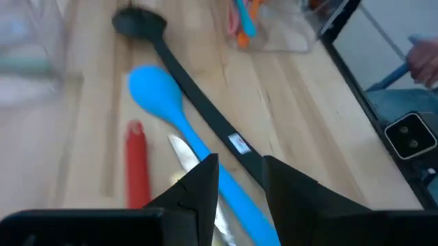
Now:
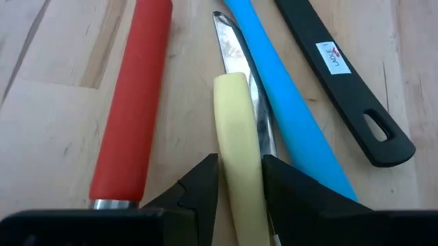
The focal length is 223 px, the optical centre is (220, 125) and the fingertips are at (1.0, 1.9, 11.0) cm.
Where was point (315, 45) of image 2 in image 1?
[227, 137]
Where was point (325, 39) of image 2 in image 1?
[232, 133]
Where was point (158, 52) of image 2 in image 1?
[143, 167]
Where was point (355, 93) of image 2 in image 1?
[255, 162]
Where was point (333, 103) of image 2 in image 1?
[247, 170]
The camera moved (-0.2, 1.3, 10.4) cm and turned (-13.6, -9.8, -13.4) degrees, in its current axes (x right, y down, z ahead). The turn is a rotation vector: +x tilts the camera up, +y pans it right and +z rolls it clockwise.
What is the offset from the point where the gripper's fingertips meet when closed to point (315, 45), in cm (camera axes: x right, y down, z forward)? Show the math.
Match in image 1: (227, 137)
Lens distortion: small
Without the rotation = (227, 137) rotated by (13.6, 9.8, 13.4) degrees = (269, 90)
Disparity in x = 269 - 315 = -46 px
Pixels from centre = 269 - 220 = 49 px
Depth = (focal length · move right - pixels from centre · move ahead) / disparity = (223 · (-0.2) - 49 · 10.4) / (-46) = (-44.6 - 509.6) / (-46) = -554.2 / (-46) = 12.0 cm
Right of the camera = (x - centre x) · depth / focal length = (315 - 220) · 12.0 / 223 = 5.1 cm
Down from the camera = (y - centre y) · depth / focal length = (45 - 125) · 12.0 / 223 = -4.3 cm
From the fingertips = (right, down, depth) - fingertips = (5.1, -4.3, 12.0) - (1.0, 1.9, 11.0) = (4.1, -6.2, 1.0) cm
Between the fingers? no
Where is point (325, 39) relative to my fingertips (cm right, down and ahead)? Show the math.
Match in image 1: (232, 133)
Lens distortion: small
Without the rotation = (232, 133) rotated by (13.6, 9.8, 13.4) degrees = (275, 87)
Disparity in x = 275 - 325 = -50 px
Pixels from centre = 275 - 220 = 55 px
Depth = (focal length · move right - pixels from centre · move ahead) / disparity = (223 · (-0.2) - 55 · 10.4) / (-50) = (-44.6 - 572) / (-50) = -616.6 / (-50) = 12.3 cm
Right of the camera = (x - centre x) · depth / focal length = (325 - 220) · 12.3 / 223 = 5.8 cm
Down from the camera = (y - centre y) · depth / focal length = (39 - 125) · 12.3 / 223 = -4.7 cm
From the fingertips = (right, down, depth) - fingertips = (5.8, -4.7, 12.3) - (1.0, 1.9, 11.0) = (4.8, -6.6, 1.3) cm
Between the fingers? no
